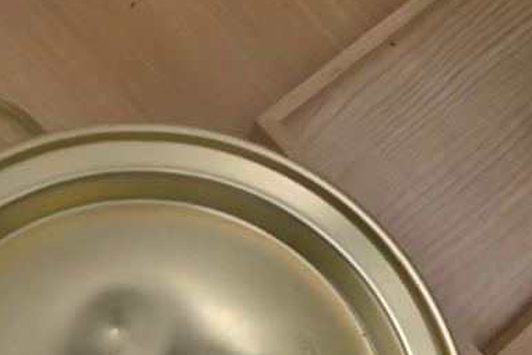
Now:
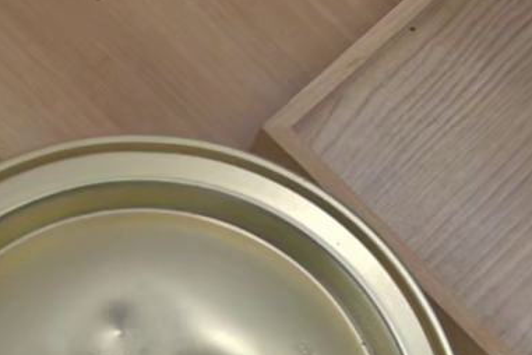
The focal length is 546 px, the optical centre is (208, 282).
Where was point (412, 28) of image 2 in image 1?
[392, 43]
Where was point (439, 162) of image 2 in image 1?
[404, 158]
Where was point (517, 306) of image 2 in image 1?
[460, 281]
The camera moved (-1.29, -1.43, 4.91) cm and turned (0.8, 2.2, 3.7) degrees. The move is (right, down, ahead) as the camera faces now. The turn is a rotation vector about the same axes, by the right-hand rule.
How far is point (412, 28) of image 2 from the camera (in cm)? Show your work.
Same point in image 1: (392, 43)
Lens distortion: small
Without the rotation = (392, 43) rotated by (-0.8, -2.2, -3.7) degrees = (353, 44)
Disparity in x = 353 - 412 = -59 px
Pixels from centre = 353 - 208 = 145 px
Depth = (focal length * move right - pixels from centre * move ahead) / disparity = (546 * (-1.29) - 145 * 4.91) / (-59) = (-704.34 - 711.95) / (-59) = -1416.29 / (-59) = 24.0 cm
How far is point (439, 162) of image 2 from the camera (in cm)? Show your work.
Same point in image 1: (404, 158)
Lens distortion: small
Without the rotation = (404, 158) rotated by (-0.8, -2.2, -3.7) degrees = (372, 156)
Disparity in x = 372 - 439 = -67 px
Pixels from centre = 372 - 208 = 164 px
Depth = (focal length * move right - pixels from centre * move ahead) / disparity = (546 * (-1.29) - 164 * 4.91) / (-67) = (-704.34 - 805.24) / (-67) = -1509.58 / (-67) = 22.5 cm
